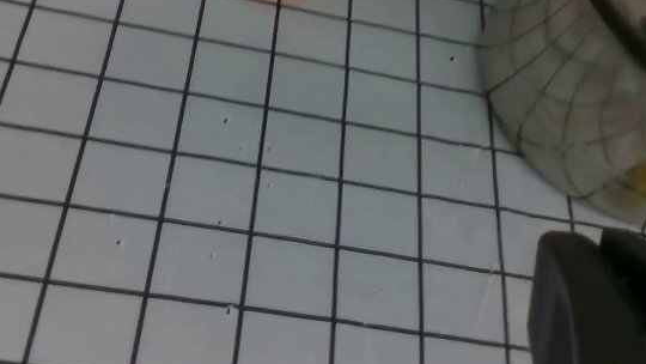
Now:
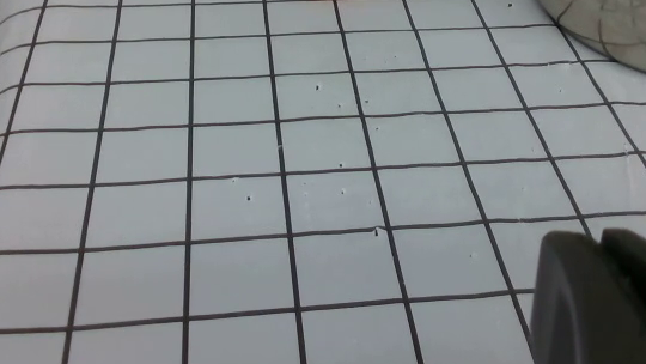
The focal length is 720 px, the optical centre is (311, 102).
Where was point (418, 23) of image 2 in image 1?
[353, 59]
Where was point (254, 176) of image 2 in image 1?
[131, 216]
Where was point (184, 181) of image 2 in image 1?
[61, 206]
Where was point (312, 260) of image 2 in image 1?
[159, 329]
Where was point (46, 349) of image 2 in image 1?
out of view
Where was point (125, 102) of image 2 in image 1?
[24, 91]
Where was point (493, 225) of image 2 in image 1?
[339, 326]
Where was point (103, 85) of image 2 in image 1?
[7, 63]
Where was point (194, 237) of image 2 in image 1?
[53, 276]
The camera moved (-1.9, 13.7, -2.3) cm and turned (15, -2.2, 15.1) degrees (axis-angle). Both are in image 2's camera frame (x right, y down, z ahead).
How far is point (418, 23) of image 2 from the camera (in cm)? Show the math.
Same point in image 1: (353, 59)
Lens distortion: small
Without the rotation = (353, 59) rotated by (-15, 2.2, -15.1) degrees = (394, 234)
Parallax in y = 234 − 23 = 211 px
Pixels from centre = 234 − 102 = 132 px
Depth = (focal length × move down − pixels from centre × move ahead) / parallax = (720 × 13.7 − 132 × (-2.3)) / 211 = (9864 − (-303.6)) / 211 = 10167.6 / 211 = 48.2 cm
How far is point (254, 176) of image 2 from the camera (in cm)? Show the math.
Same point in image 1: (131, 216)
Lens distortion: small
Without the rotation = (131, 216) rotated by (-15, 2.2, -15.1) degrees = (210, 463)
Parallax in y = 463 − 176 = 287 px
Pixels from centre = 463 − 102 = 361 px
Depth = (focal length × move down − pixels from centre × move ahead) / parallax = (720 × 13.7 − 361 × (-2.3)) / 287 = (9864 − (-830.3)) / 287 = 10694.3 / 287 = 37.3 cm
